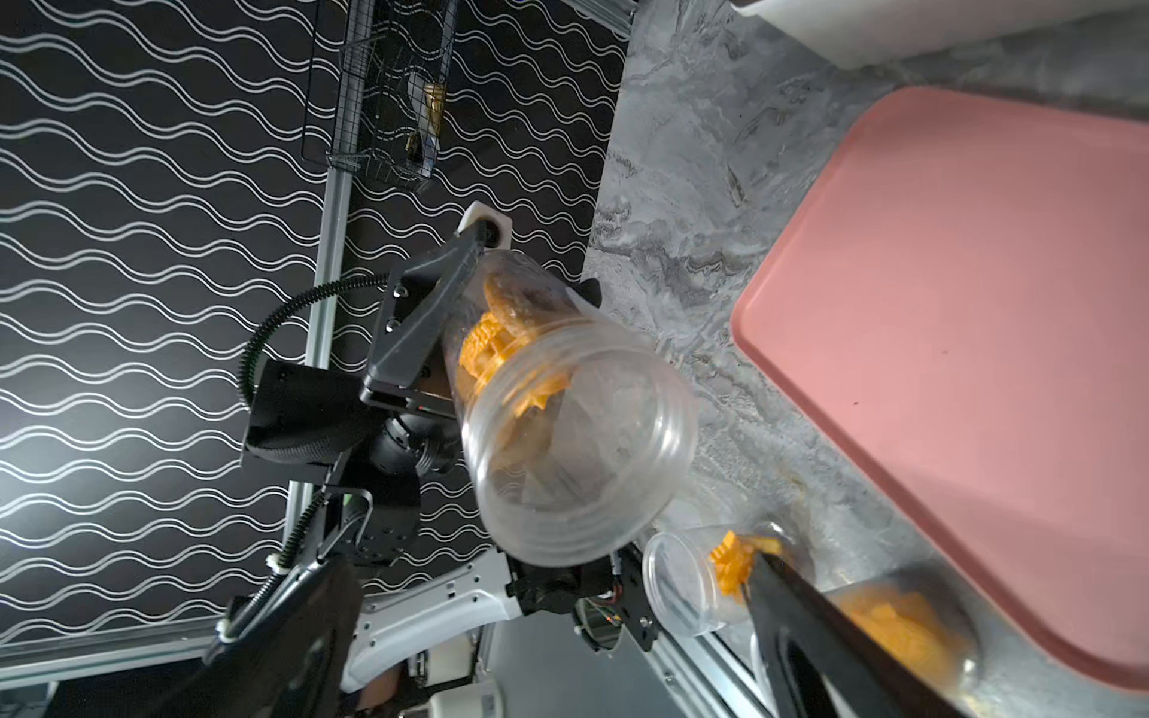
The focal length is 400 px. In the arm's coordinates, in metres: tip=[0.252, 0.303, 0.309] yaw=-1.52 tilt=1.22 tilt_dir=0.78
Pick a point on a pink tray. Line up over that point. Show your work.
Pink tray: at (943, 307)
Where the gripper would land: (1010, 533)
Offset right in the picture ≈ 0.001 m
Offset up in the picture ≈ 0.130 m
Picture right, in the arm's axes = (cos(yaw), sin(yaw)) = (cos(-1.52), sin(-1.52)) = (0.051, -0.999)
Picture up, in the arm's axes = (-sin(yaw), cos(yaw)) = (0.999, 0.051)
Move = offset right × picture right + offset up × picture up = 0.001 × (0.051, -0.999) + 0.130 × (0.999, 0.051) = (0.130, 0.006) m
Target = tip + move = (0.252, 0.303) + (0.130, 0.006) = (0.382, 0.309) m
Distance to move = √(0.130² + 0.006²) = 0.130 m
Lined up before the move (within 0.02 m)? 0.130 ≥ 0.02, so no
